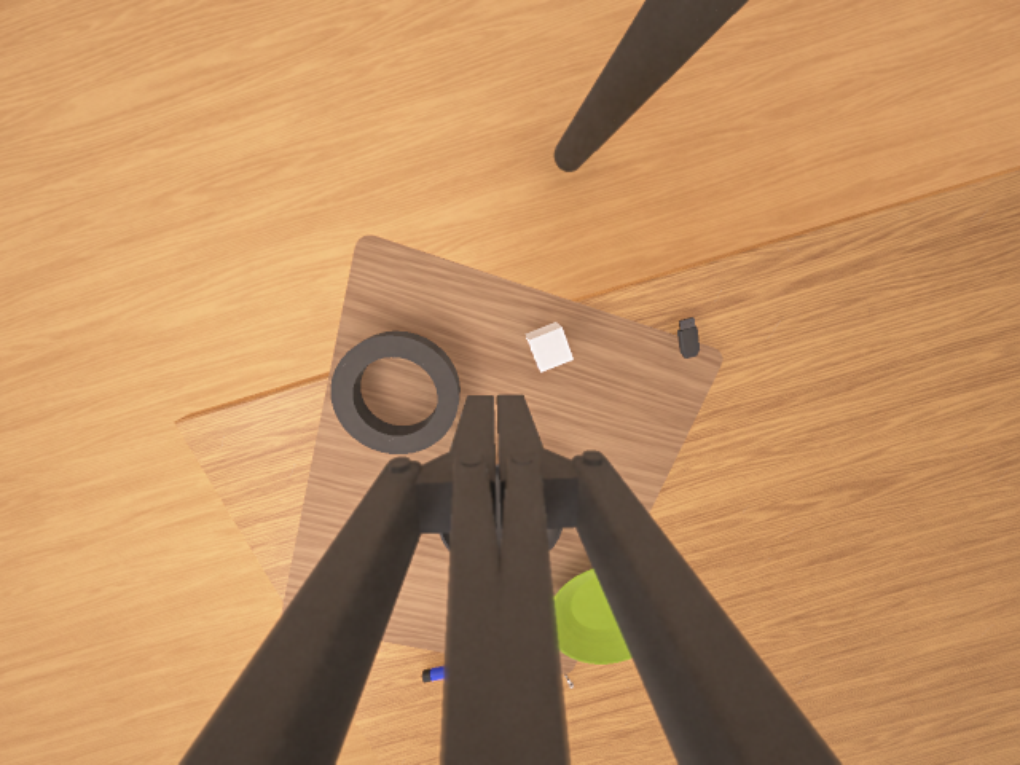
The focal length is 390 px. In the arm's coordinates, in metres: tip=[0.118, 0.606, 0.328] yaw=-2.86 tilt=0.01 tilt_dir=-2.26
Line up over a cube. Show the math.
Cube: at (549, 346)
Spot straight below the gripper: (489, 315)
Error right in the image ≈ 0.051 m
Error up in the image ≈ -0.025 m
Image right, in the arm's axes = (cos(yaw), sin(yaw)) = (cos(-2.86), sin(-2.86)) = (-0.961, -0.278)
Image up, in the arm's axes = (-sin(yaw), cos(yaw)) = (0.278, -0.961)
Move = error right · image right + error up · image up = 0.051 · (-0.961, -0.278) + (-0.025) · (0.278, -0.961) = (-0.056, 0.010) m
Goal = tip + move = (0.118, 0.606) + (-0.056, 0.010) = (0.062, 0.616) m
Length of the move = √((-0.056)² + 0.010²) = 0.057 m
Lined up to begin with (within 0.02 m)? 0.057 ≥ 0.02, so no
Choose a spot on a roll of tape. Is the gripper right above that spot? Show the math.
Roll of tape: at (372, 424)
Spot straight below the gripper: (489, 315)
Error right in the image ≈ -0.114 m
Error up in the image ≈ -0.097 m
Image right, in the arm's axes = (cos(yaw), sin(yaw)) = (cos(-2.86), sin(-2.86)) = (-0.961, -0.278)
Image up, in the arm's axes = (-sin(yaw), cos(yaw)) = (0.278, -0.961)
Move = error right · image right + error up · image up = -0.114 · (-0.961, -0.278) + (-0.097) · (0.278, -0.961) = (0.083, 0.125) m
Goal = tip + move = (0.118, 0.606) + (0.083, 0.125) = (0.201, 0.731) m
Length of the move = √(0.083² + 0.125²) = 0.150 m
Lined up (within 0.02 m)? 0.150 ≥ 0.02, so no
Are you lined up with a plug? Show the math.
Plug: at (689, 338)
Spot straight below the gripper: (489, 315)
Error right in the image ≈ 0.188 m
Error up in the image ≈ -0.026 m
Image right, in the arm's axes = (cos(yaw), sin(yaw)) = (cos(-2.86), sin(-2.86)) = (-0.961, -0.278)
Image up, in the arm's axes = (-sin(yaw), cos(yaw)) = (0.278, -0.961)
Move = error right · image right + error up · image up = 0.188 · (-0.961, -0.278) + (-0.026) · (0.278, -0.961) = (-0.188, -0.027) m
Goal = tip + move = (0.118, 0.606) + (-0.188, -0.027) = (-0.070, 0.579) m
Length of the move = √((-0.188)² + (-0.027)²) = 0.190 m
Lined up (within 0.02 m)? 0.190 ≥ 0.02, so no
